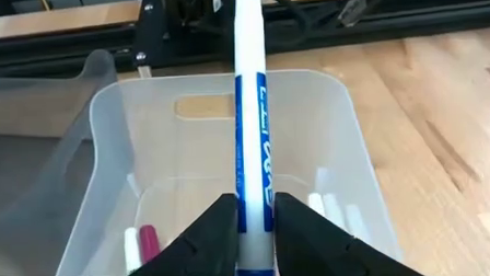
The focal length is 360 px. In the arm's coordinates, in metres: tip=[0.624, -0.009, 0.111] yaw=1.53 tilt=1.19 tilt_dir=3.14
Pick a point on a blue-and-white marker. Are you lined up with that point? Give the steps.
Blue-and-white marker: pixel (248, 134)
Spot straight below the gripper: (257, 208)
Offset right in the picture ≈ -0.001 m
Offset up in the picture ≈ 0.016 m
Picture right, in the arm's axes = (cos(yaw), sin(yaw)) = (cos(1.53), sin(1.53)) = (0.041, 0.999)
Picture up, in the arm's axes = (-sin(yaw), cos(yaw)) = (-0.999, 0.041)
Move = offset right × picture right + offset up × picture up = -0.001 × (0.041, 0.999) + 0.016 × (-0.999, 0.041) = (-0.016, 0.000) m
Target = tip + move = (0.624, -0.009) + (-0.016, 0.000) = (0.608, -0.009) m
Distance to move = √((-0.016)² + 0.000²) = 0.016 m
Lined up (within 0.02 m)? 0.016 < 0.02, so yes
